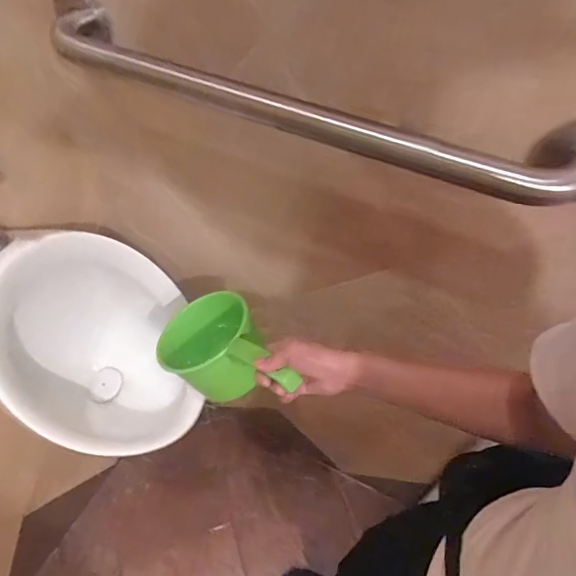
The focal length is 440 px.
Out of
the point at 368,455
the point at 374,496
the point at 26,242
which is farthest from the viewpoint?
the point at 374,496

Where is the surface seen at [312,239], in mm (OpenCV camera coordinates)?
(36, -69, 634)

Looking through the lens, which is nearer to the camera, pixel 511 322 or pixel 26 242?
pixel 511 322

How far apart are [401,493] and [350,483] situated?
14.1cm

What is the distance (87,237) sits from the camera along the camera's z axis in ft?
2.24

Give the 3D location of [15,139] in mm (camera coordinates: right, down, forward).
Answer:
(-430, -232, 707)

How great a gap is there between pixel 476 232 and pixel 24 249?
1.999 feet

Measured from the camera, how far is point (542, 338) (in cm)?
31.4

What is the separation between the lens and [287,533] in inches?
44.14

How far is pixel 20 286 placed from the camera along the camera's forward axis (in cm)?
66.1

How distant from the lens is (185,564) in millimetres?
1078

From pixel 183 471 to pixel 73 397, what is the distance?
1.495 feet

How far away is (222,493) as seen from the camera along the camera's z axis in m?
1.18

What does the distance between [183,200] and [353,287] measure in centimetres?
30.8

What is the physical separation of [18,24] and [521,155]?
0.64 m

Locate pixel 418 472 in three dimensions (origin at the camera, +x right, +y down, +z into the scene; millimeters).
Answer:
(310, 437, 1002)

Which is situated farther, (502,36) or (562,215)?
(562,215)

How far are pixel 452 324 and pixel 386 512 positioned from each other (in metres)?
0.77

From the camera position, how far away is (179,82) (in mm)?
460

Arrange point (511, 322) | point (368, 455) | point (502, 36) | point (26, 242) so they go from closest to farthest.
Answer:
point (502, 36)
point (511, 322)
point (26, 242)
point (368, 455)

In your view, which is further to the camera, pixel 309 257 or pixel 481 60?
pixel 309 257

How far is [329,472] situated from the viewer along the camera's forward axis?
1.21 meters

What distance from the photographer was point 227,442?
4.106 feet
